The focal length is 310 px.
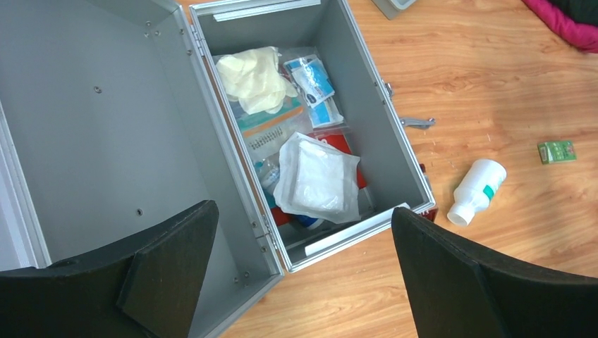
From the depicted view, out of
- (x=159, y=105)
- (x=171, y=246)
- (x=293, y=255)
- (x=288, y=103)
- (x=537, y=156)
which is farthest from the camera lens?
(x=537, y=156)

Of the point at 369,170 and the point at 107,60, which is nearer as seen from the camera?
the point at 107,60

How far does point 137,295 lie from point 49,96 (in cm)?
15.0

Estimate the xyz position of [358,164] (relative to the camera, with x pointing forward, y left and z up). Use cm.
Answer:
(40.2, -7.1, 1.0)

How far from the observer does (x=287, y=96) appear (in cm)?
34.4

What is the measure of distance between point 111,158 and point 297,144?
0.192 m

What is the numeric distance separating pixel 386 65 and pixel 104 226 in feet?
1.380

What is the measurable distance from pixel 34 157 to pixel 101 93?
0.069 meters

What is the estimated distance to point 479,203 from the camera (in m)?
0.403

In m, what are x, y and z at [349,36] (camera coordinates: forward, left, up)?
(0.324, -0.048, 0.145)

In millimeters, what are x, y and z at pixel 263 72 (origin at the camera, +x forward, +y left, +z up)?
(334, 45, 109)

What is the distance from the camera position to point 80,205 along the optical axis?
0.160 m

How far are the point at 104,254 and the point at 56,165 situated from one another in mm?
107

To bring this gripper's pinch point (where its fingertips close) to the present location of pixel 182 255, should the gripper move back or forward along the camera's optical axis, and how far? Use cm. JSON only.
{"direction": "back", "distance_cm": 3.9}

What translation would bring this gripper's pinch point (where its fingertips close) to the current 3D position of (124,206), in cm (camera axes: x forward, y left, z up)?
(3.4, 10.8, -0.2)

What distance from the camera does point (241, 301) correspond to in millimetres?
200

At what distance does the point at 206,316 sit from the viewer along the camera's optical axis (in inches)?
7.55

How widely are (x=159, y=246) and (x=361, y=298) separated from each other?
1.111 feet

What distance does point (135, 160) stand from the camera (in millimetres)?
205

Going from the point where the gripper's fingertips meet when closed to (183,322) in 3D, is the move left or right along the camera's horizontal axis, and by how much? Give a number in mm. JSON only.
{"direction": "left", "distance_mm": 44}

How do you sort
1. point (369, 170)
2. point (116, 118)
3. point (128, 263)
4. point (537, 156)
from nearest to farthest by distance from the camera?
point (128, 263)
point (116, 118)
point (369, 170)
point (537, 156)

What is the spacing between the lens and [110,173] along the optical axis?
0.183 meters

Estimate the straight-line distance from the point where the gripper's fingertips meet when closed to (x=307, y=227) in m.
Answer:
0.202

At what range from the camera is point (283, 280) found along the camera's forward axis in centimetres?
36.1

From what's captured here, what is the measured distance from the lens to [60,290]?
0.182 feet

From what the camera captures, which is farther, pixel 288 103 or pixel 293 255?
pixel 288 103

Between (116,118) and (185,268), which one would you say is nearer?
(185,268)
